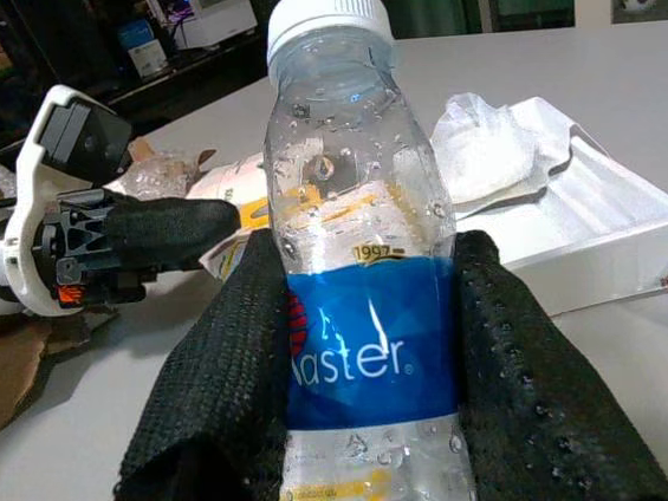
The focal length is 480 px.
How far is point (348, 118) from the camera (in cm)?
9.3
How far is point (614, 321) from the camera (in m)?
0.173
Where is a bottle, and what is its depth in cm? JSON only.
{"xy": [360, 323], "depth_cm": 7.2}
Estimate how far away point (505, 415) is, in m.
0.063
